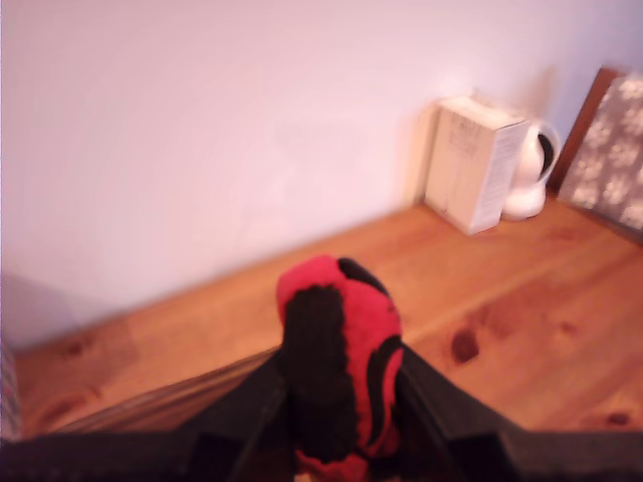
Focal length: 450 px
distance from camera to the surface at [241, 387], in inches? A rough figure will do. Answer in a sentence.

The surface at [241, 387] has a depth from the camera of 4 in.

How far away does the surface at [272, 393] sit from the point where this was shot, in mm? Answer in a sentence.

Along the camera's viewing axis, the surface at [272, 393] is 92 mm out.

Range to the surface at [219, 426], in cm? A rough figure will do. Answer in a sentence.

The distance from the camera to the surface at [219, 426] is 8 cm.

